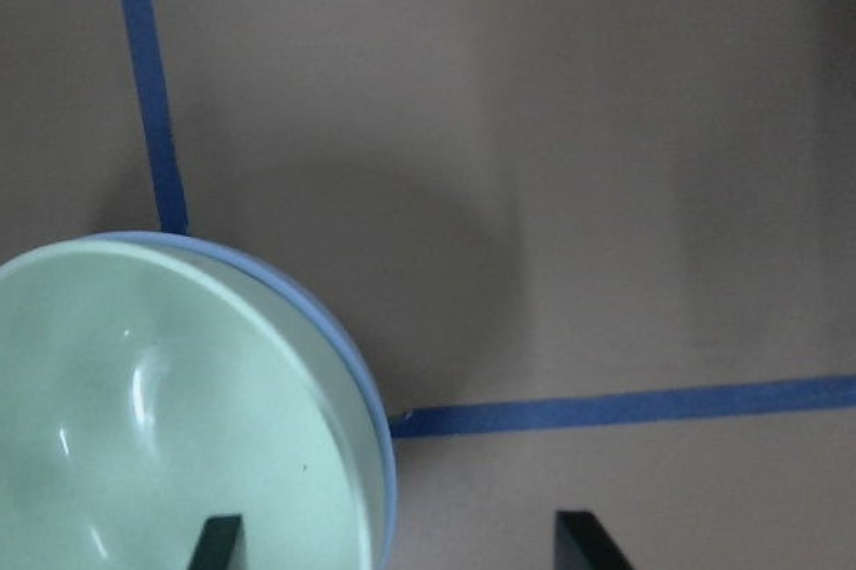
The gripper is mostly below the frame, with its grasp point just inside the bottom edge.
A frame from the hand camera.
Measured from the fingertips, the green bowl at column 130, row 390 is 5 in away.
